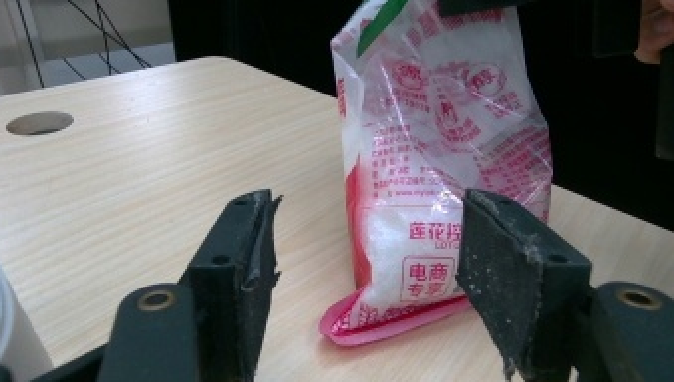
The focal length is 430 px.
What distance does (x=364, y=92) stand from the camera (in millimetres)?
226

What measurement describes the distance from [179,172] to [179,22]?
1.13 meters

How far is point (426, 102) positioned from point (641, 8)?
98 mm

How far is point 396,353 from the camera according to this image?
0.21 meters

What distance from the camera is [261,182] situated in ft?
1.06

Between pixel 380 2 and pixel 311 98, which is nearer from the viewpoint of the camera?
pixel 380 2

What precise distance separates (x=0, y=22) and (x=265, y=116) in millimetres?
1314

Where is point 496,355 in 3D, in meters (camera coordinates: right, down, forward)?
(0.078, 0.081, 0.212)

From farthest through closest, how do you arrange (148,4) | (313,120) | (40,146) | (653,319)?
(148,4)
(313,120)
(40,146)
(653,319)

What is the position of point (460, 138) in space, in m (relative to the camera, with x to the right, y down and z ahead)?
(0.065, -0.028, 0.227)

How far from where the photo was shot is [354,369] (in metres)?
0.20

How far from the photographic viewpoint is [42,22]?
1.31 meters

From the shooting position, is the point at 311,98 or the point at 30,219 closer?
the point at 30,219

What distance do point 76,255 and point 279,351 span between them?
0.13 metres

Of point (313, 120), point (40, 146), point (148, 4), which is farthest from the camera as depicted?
point (148, 4)

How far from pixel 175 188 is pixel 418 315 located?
0.19 metres

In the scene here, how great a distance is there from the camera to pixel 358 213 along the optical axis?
0.22m

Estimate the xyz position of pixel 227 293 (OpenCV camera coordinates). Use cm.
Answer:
(-1.8, 1.7, 7.1)

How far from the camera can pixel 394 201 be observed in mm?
216

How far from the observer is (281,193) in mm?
312

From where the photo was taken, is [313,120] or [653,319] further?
[313,120]

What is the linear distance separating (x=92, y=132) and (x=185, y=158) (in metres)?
0.09

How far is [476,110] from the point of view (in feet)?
0.74
